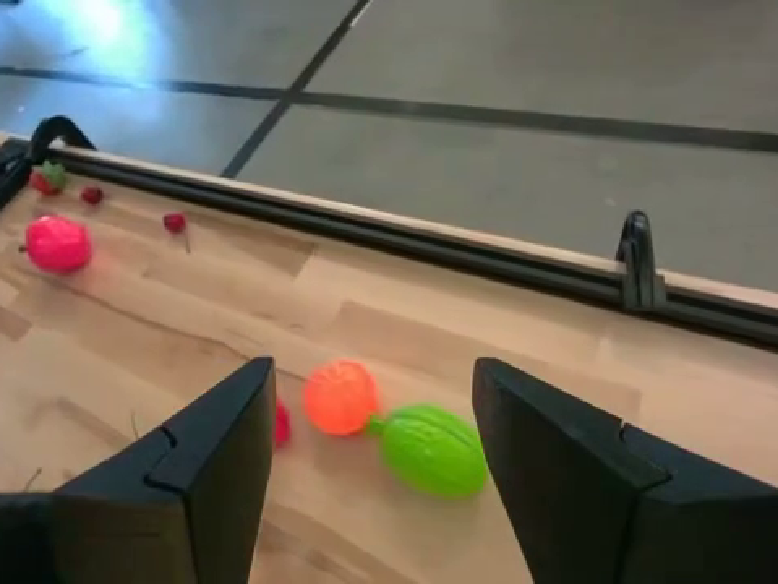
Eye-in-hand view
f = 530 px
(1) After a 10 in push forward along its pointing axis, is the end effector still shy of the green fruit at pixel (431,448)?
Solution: No.
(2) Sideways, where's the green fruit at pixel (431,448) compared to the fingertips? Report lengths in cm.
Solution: Right: 4.4 cm.
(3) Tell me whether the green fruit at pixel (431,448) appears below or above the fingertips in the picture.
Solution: Below.
